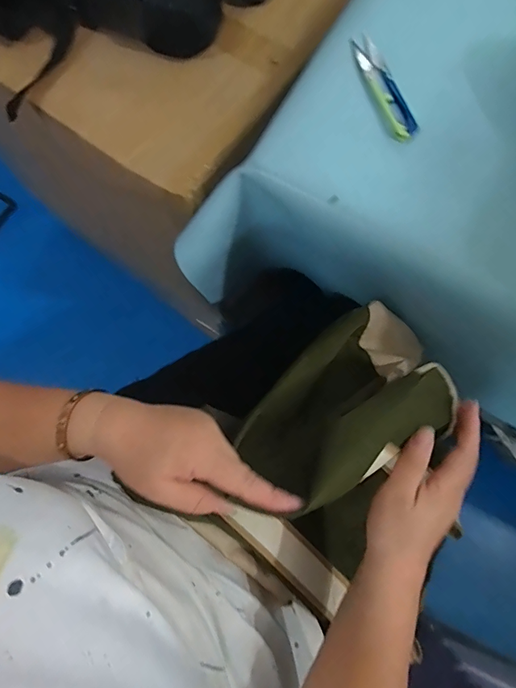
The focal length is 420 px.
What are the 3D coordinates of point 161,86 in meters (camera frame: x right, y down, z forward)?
(-0.107, -0.285, 0.459)

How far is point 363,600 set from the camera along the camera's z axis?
31.7 cm

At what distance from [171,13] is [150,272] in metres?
0.442

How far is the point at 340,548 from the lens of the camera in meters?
0.449

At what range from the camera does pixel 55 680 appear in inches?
7.76

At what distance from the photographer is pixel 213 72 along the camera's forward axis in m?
0.456

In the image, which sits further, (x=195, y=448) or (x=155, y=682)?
(x=195, y=448)

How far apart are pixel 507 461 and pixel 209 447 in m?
1.136

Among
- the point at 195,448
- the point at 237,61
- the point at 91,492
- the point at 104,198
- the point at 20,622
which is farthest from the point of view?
the point at 104,198

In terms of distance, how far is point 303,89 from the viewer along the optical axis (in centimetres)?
39.1

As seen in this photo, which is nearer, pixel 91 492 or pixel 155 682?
pixel 155 682

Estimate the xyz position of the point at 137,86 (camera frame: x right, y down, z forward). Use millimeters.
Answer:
(-134, -286, 462)

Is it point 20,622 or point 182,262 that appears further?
point 182,262

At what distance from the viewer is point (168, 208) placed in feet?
2.370

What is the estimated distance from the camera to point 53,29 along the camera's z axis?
0.457 metres

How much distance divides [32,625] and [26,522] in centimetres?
5.0

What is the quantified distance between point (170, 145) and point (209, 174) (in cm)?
5.5

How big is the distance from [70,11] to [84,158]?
174mm

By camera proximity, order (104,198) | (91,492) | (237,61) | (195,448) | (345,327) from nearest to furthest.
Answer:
(195,448)
(91,492)
(345,327)
(237,61)
(104,198)

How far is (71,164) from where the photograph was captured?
58.8cm

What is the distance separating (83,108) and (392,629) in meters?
0.569

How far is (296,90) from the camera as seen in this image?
0.398 m

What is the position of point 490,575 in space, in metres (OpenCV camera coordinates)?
(0.547, 0.543, 0.975)
